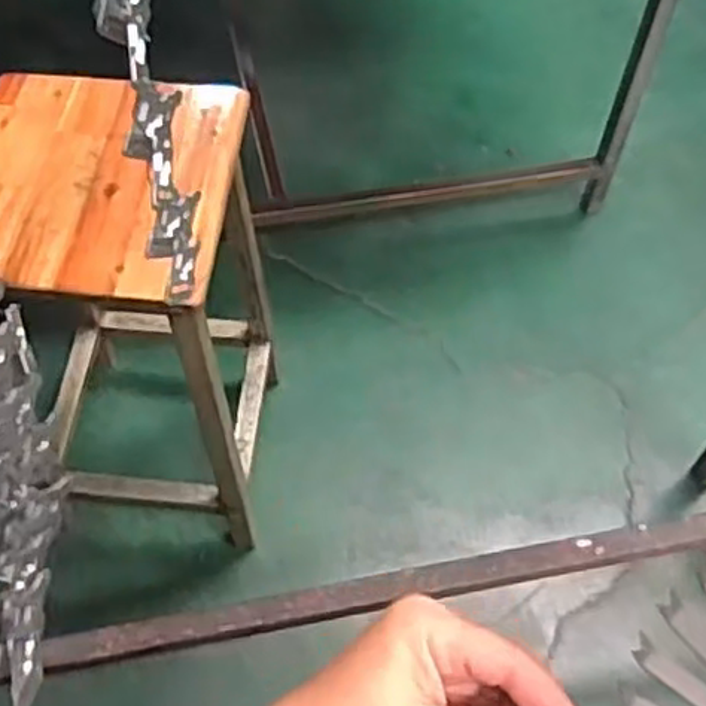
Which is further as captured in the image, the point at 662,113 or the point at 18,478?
the point at 662,113

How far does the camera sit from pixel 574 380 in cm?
159.9

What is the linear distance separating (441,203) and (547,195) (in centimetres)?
19.4

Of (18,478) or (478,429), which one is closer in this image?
(18,478)

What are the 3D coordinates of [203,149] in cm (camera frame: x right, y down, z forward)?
(-16.0, -21.7, 98.0)

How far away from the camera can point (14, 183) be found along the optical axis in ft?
3.14

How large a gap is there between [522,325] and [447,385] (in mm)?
182

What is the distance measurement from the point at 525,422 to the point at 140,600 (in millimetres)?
658

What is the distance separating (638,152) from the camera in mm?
1794

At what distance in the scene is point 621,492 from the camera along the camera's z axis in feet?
4.86

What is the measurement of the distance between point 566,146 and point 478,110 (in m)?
0.22

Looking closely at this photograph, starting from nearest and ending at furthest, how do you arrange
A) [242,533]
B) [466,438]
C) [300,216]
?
1. [242,533]
2. [466,438]
3. [300,216]

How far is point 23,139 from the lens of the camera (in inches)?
38.95

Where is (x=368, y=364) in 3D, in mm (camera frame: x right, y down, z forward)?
(25, 17, 1584)

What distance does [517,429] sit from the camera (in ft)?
5.07

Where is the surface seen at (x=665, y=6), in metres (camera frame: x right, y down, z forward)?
(0.472, -0.526, 1.421)

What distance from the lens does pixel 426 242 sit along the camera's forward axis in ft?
5.66

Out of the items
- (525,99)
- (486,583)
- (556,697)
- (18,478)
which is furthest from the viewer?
(525,99)

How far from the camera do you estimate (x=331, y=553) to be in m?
1.38

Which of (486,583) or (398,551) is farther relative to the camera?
(398,551)

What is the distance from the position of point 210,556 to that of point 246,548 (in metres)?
0.05

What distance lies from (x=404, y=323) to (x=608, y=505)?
439mm

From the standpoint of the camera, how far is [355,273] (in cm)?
168.5
